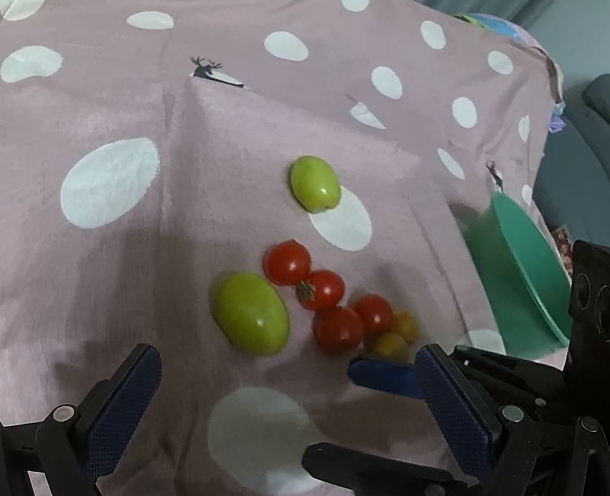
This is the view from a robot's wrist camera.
the pink cloth seen at 34,223 distance to camera (millimetres)	132
3D dist the pink cloth seen at 34,223 to the surface at 489,264 (millimetres)	358
lens-to-surface at 49,248 distance (millimetres)	131
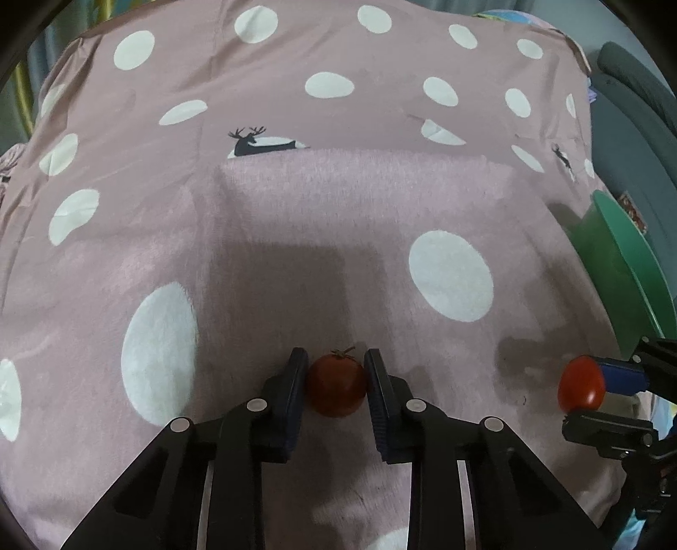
the small red tomato seen at 336,387 distance to camera (millimetres)	101
3D dist the pink dotted cloth seen at 295,236 to the small red tomato seen at 336,387 (millimetres)	93
lens-to-surface at 208,137 distance (millimetres)	209
